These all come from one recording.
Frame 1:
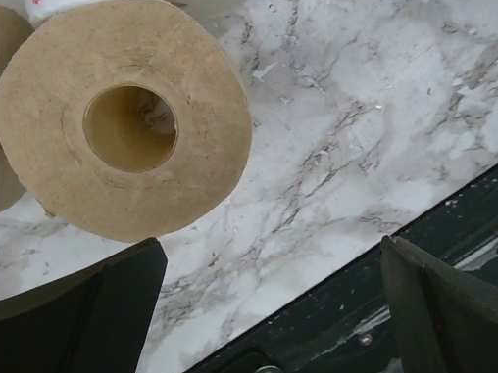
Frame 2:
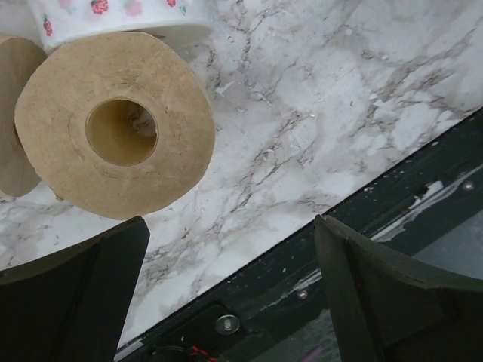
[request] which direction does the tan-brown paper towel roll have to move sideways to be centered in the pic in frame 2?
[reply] right
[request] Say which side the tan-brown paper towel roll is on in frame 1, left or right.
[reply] left
